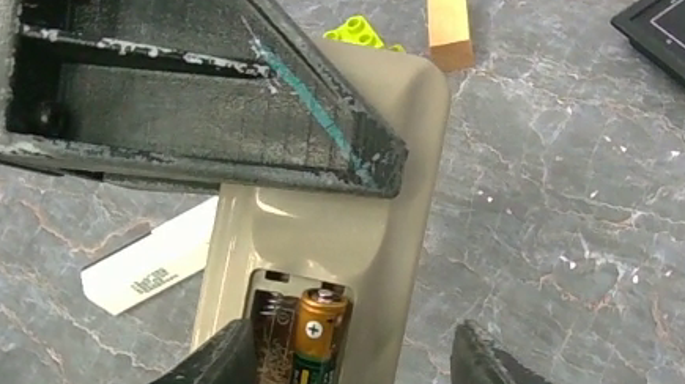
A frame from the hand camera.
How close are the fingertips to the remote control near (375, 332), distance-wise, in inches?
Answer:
0.3
